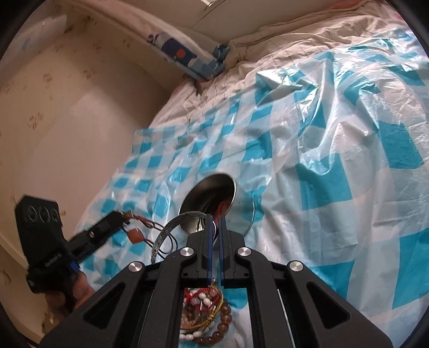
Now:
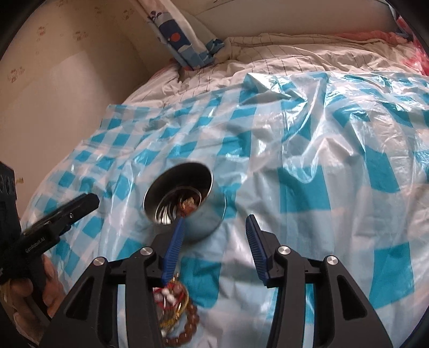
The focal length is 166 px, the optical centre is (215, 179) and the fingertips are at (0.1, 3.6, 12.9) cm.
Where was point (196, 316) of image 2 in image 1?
[229, 316]
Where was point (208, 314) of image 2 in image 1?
[239, 314]
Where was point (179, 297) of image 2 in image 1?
[215, 299]
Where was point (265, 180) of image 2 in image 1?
[285, 179]
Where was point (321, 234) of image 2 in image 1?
[344, 226]
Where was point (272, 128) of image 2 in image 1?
[289, 123]
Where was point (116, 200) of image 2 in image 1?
[156, 218]
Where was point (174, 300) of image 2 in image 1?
[210, 302]
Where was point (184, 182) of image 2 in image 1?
[214, 193]
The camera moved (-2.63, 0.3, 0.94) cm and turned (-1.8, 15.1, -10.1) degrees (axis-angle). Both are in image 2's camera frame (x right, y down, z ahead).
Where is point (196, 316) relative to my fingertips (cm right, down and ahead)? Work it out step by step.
In image 1: (229, 316)
Lens distortion: noticeable, but triangulation still works here
Corrected for the turn = (229, 316) rotated by (1.8, -15.1, 10.1) degrees = (161, 308)
Parallax in x = 161 − 196 = -35 px
Pixels from centre = 161 − 215 = -54 px
Depth = (focal length × move right − pixels from centre × move ahead) / parallax = (166 × (-2.63) − (-54) × 0.94) / (-35) = (-436.58 − (-50.76)) / (-35) = -385.82 / (-35) = 11.0 cm
Right of the camera ≈ -1.7 cm
Down from the camera ≈ 12.2 cm
Offset = (right, down, depth) − fingertips = (-1.7, 12.2, 11.0) − (0.1, 3.6, 12.9) = (-1.8, 8.6, -1.9) cm
Would the fingertips close on that exact spot? no
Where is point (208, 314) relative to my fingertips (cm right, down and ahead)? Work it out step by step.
In image 1: (239, 314)
Lens distortion: noticeable, but triangulation still works here
Corrected for the turn = (239, 314) rotated by (1.8, -15.1, 10.1) degrees = (172, 306)
Parallax in x = 172 − 208 = -36 px
Pixels from centre = 172 − 215 = -43 px
Depth = (focal length × move right − pixels from centre × move ahead) / parallax = (166 × (-2.63) − (-43) × 0.94) / (-36) = (-436.58 − (-40.42)) / (-36) = -396.16 / (-36) = 11.0 cm
Right of the camera ≈ -0.7 cm
Down from the camera ≈ 12.0 cm
Offset = (right, down, depth) − fingertips = (-0.7, 12.0, 11.0) − (0.1, 3.6, 12.9) = (-0.8, 8.4, -1.9) cm
Would the fingertips close on that exact spot? no
